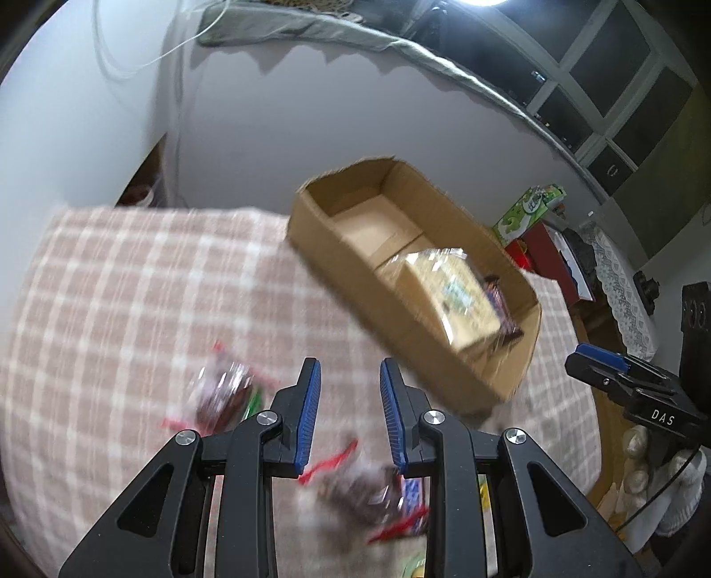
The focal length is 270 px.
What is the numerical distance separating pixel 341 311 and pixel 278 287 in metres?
0.06

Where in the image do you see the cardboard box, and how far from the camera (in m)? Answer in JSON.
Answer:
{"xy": [445, 369], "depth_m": 0.207}

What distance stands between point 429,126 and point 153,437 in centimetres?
76.6

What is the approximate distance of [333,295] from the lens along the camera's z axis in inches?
9.99

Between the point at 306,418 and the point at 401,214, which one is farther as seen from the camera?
the point at 401,214

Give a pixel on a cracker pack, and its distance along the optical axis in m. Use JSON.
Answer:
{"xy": [453, 289], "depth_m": 0.254}

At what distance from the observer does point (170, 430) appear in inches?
5.79

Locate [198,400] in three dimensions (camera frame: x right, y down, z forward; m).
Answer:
(-0.099, 0.069, 0.149)

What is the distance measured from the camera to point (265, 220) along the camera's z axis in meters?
0.27

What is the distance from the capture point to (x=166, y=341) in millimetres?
177

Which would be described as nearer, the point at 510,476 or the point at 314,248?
the point at 510,476

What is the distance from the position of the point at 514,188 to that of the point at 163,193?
1.11 meters

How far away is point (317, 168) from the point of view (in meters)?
0.67

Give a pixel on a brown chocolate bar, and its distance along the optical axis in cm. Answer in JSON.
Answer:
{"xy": [500, 307], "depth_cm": 26.8}

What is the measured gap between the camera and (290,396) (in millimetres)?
91

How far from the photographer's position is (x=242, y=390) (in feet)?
0.52

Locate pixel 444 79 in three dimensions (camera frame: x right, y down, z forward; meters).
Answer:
(0.216, -0.498, 0.458)

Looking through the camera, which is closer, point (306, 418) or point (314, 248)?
point (306, 418)

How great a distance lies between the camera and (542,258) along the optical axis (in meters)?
0.73

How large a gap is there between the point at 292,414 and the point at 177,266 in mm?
197
